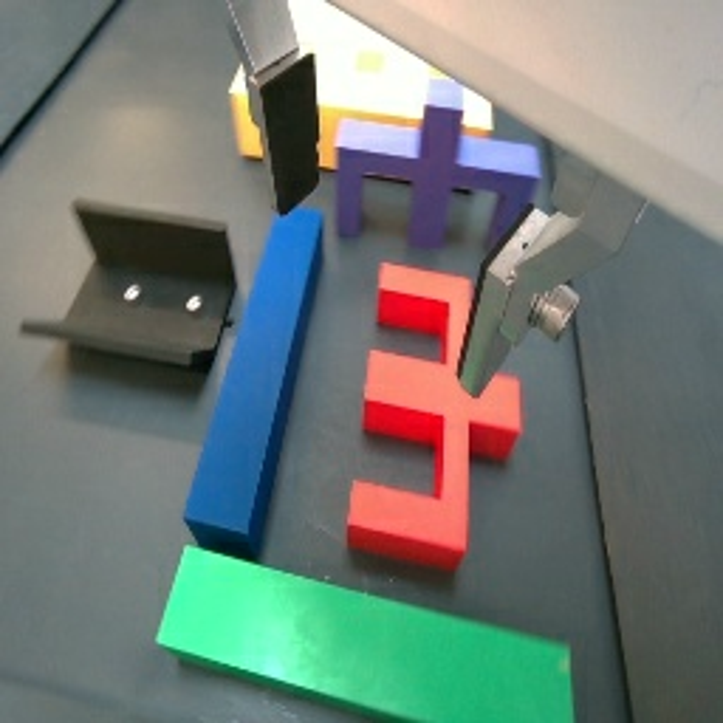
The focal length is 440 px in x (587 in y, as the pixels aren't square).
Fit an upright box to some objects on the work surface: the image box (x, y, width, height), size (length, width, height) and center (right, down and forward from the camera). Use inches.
red block: [347, 265, 175, 305]; [6.2, 3.9, 1.2]; [2.1, 0.9, 11.9] in
black metal bracket: [23, 201, 214, 166]; [4.7, 3.4, 1.9]; [-6.5, -1.4, 12.6] in

